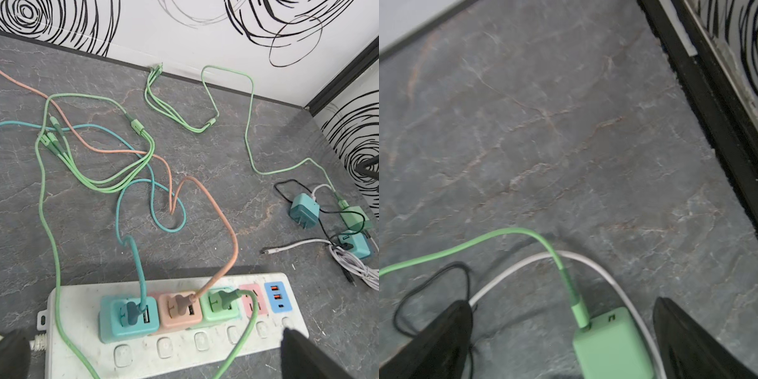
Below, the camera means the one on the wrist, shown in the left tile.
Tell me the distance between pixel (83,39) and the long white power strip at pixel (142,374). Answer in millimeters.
It comes to 503 mm.

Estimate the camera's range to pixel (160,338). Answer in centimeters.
Close to 25.9 cm.

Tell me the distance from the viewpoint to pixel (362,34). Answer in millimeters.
Maybe 695 mm.

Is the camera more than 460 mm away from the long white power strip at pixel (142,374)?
nope

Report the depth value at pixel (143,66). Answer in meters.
It's about 0.535 m away.

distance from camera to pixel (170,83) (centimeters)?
Around 54.0 cm.

